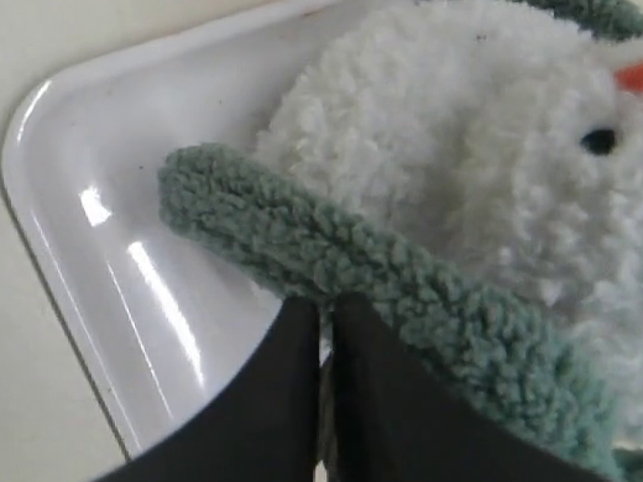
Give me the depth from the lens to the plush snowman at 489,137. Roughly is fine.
In camera coordinates, the plush snowman at 489,137 has a depth of 6 inches.

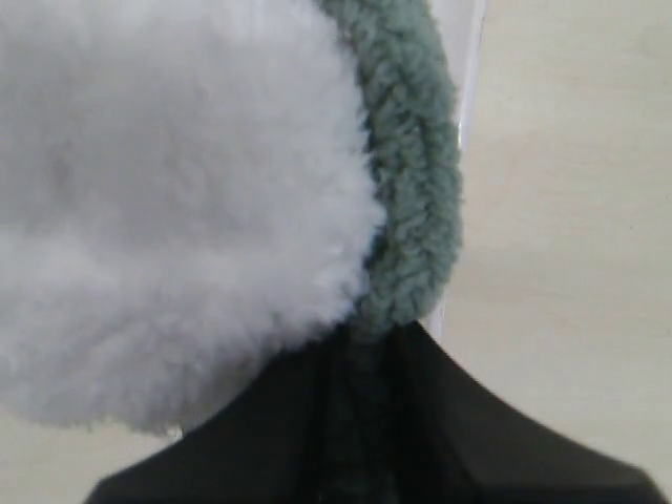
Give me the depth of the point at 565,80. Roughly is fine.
In camera coordinates, the point at 565,80 has a depth of 11 inches.

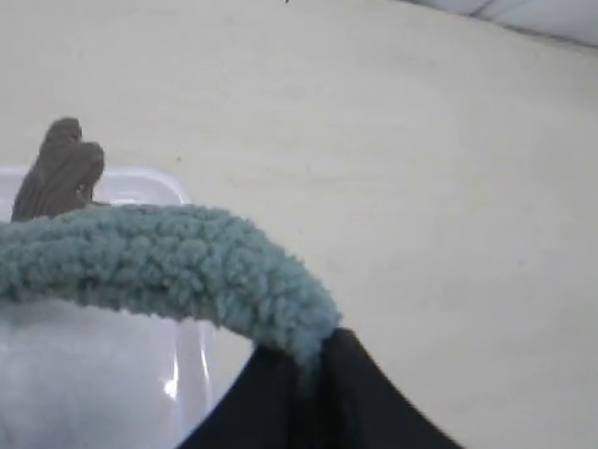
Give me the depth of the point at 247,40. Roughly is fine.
In camera coordinates, the point at 247,40 has a depth of 18 inches.

